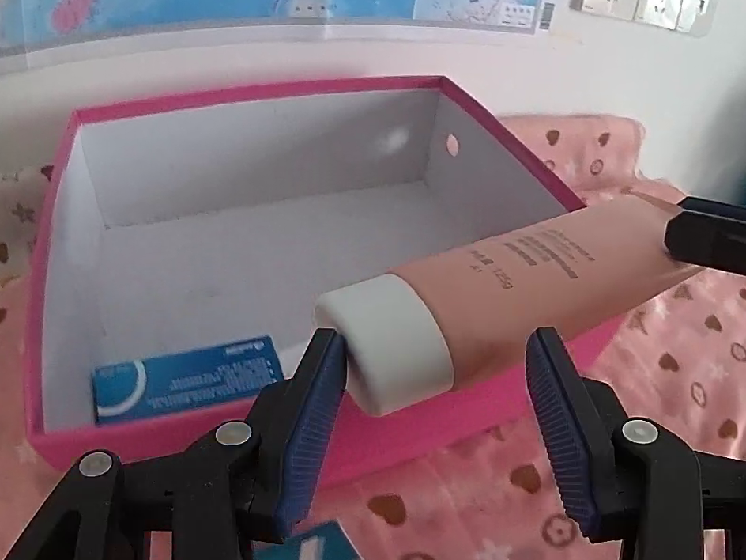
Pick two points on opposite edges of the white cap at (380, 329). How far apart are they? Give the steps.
Real span ≈ 3.5 cm
Edges: (359, 283), (414, 403)
Span in the image = √((414 - 359)² + (403 - 283)²) = 132 px
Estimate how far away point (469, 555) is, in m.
0.19
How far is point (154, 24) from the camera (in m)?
0.28
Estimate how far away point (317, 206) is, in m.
0.38
